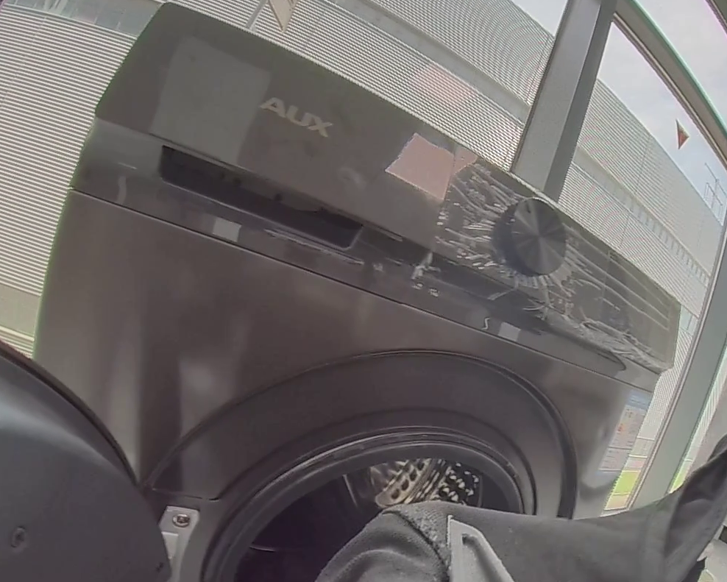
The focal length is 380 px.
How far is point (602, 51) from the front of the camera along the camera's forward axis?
0.908 metres

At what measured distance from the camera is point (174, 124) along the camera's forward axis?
191mm

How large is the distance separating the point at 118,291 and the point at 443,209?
0.663 ft

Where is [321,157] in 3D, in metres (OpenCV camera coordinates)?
(-0.025, -0.077, 0.219)

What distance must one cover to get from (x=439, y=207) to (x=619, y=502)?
2125 mm

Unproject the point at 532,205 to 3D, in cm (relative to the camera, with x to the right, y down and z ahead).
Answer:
(12.4, -6.6, 26.6)

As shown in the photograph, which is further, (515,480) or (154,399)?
(515,480)

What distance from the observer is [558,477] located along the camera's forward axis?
33.9 cm

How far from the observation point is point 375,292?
0.798ft

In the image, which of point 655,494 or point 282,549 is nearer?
point 282,549

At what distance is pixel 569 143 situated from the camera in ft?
2.985

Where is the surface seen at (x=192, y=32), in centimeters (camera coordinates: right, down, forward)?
(-10.3, -14.9, 19.6)

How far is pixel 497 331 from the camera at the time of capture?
276mm

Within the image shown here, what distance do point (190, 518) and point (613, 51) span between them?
5.624ft

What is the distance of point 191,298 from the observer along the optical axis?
21.4cm

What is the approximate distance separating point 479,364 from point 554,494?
0.206 meters

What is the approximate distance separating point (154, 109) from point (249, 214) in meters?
0.077

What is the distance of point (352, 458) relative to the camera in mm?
261

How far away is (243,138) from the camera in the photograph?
20.4cm

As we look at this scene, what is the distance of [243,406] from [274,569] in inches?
13.12

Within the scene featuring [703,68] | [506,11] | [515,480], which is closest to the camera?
[515,480]

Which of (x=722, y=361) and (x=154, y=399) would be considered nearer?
(x=154, y=399)

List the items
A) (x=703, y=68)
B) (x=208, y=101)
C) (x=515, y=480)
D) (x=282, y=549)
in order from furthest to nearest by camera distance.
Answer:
(x=703, y=68)
(x=282, y=549)
(x=515, y=480)
(x=208, y=101)
